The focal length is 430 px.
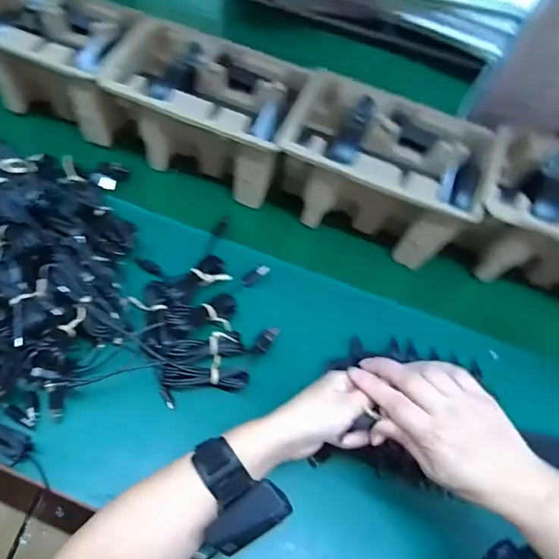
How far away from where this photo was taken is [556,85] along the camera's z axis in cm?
61.6

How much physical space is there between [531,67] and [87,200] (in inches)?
21.10

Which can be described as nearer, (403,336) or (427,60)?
(403,336)

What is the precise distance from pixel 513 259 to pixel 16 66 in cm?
65.5

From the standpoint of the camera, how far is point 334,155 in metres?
0.537

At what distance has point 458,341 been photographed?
0.532 m

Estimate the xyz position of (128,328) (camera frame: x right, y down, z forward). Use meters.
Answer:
(-0.167, 0.055, 0.453)

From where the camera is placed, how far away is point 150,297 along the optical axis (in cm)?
47.9

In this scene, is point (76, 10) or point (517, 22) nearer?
point (76, 10)

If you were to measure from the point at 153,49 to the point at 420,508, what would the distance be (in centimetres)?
62.0

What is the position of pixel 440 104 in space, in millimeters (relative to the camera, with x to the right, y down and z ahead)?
(246, -264, 831)

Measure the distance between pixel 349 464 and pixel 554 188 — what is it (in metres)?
0.374

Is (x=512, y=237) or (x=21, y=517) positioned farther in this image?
(x=21, y=517)

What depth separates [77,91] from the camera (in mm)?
557

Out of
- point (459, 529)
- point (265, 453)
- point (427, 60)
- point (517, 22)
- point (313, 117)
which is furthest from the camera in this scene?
point (427, 60)

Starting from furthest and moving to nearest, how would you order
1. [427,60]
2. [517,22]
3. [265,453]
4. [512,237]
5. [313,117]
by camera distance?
[427,60] > [517,22] > [313,117] > [512,237] > [265,453]

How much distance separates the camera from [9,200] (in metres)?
0.429

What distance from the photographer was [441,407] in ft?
1.159

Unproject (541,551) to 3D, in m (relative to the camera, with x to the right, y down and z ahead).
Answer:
(0.185, 0.196, 0.310)

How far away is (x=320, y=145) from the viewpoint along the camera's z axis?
0.525 meters

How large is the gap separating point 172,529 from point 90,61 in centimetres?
53.8

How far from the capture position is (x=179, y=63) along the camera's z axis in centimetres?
57.6

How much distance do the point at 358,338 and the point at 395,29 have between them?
566 mm
